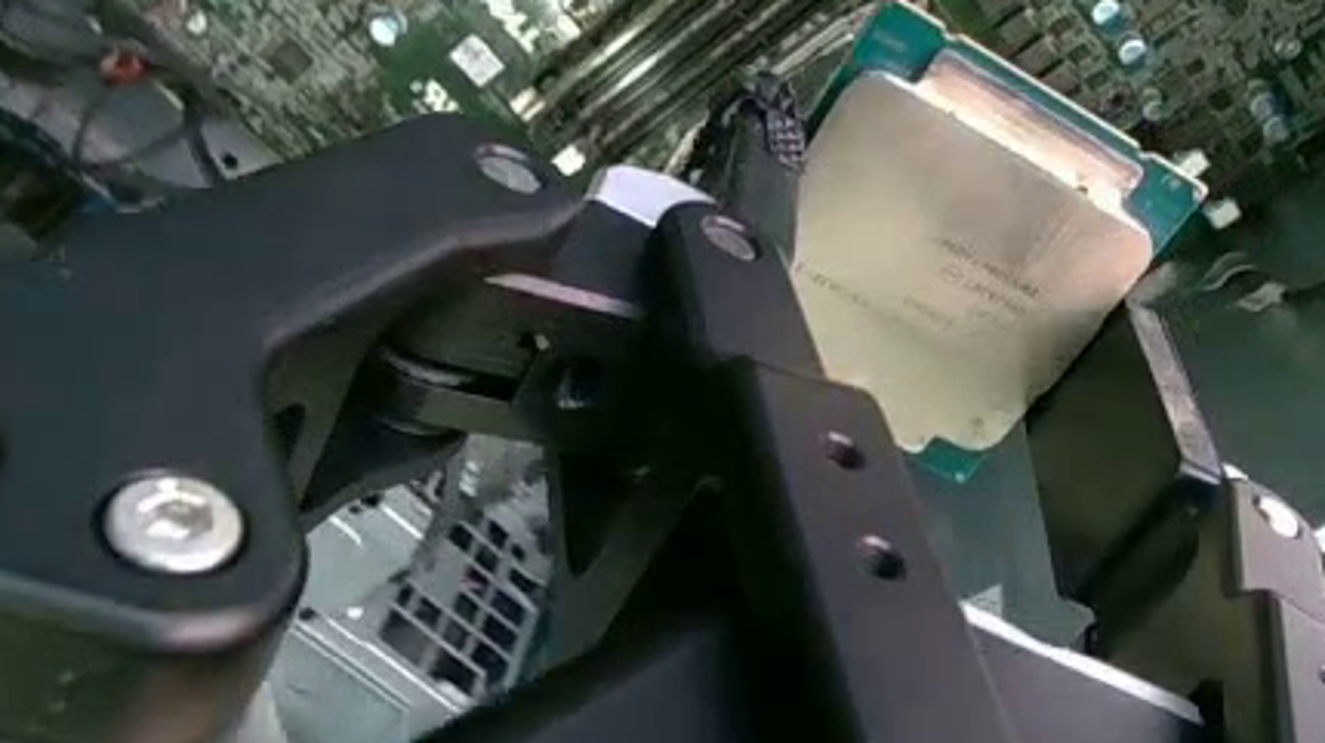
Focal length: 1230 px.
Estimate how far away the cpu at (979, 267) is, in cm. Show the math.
Physical size ≈ 4.4 cm
Opposite edges: (806, 149), (1088, 341)
Apparent size = sqrt((1088 - 806)^2 + (341 - 149)^2) = 341 px
Distance from the camera = focal length * physical size / apparent size = 1230 * 4.4 / 341 = 15.9 cm
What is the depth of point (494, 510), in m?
0.486
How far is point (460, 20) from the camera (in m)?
0.366
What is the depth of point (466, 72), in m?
0.374
